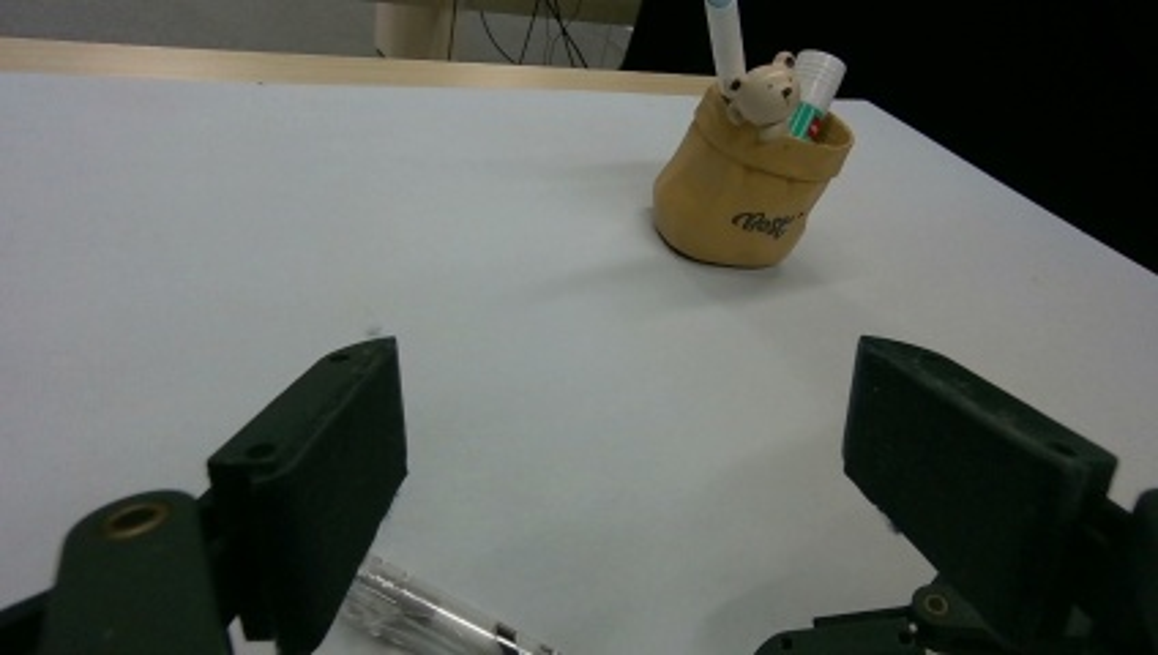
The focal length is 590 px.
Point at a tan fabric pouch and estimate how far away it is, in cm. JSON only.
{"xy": [741, 184], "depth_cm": 28.5}
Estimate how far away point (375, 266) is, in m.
0.253
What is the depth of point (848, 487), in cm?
22.9
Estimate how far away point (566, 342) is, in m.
0.249
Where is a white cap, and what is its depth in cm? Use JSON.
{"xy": [817, 66], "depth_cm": 29.4}
